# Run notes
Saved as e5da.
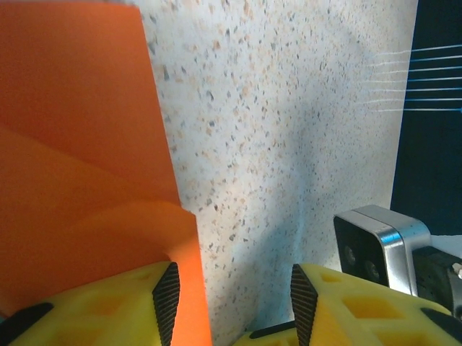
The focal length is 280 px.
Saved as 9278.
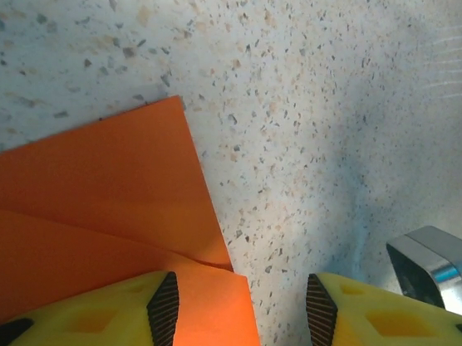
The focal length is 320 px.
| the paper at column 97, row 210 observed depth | 82 millimeters |
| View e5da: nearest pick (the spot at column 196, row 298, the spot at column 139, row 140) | the spot at column 139, row 140 |
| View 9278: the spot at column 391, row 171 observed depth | 230 millimeters |
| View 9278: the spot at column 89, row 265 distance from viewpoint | 81 millimeters |
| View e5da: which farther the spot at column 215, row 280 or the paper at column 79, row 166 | the spot at column 215, row 280 |
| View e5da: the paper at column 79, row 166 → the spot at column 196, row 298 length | 74 millimeters |
